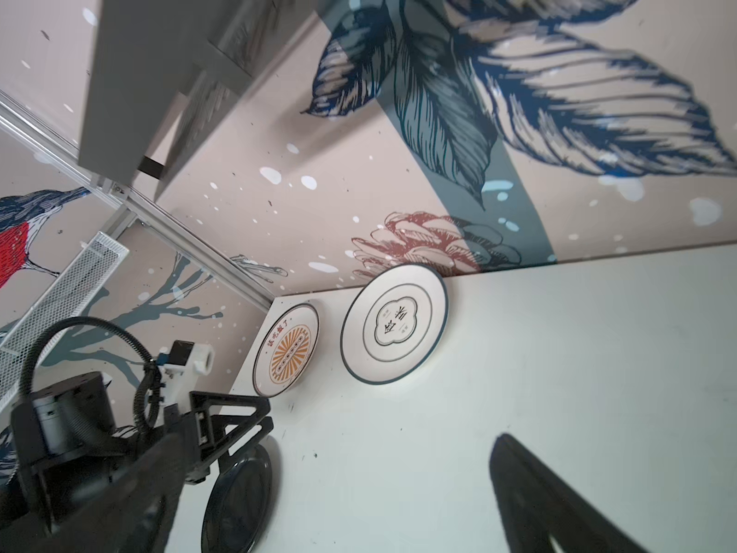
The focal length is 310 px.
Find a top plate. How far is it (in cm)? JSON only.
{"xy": [396, 317], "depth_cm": 45.8}
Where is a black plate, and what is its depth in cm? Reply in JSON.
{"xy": [236, 509], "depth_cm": 44.8}
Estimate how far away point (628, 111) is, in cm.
23.3
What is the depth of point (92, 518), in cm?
6.4
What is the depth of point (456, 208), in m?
0.365
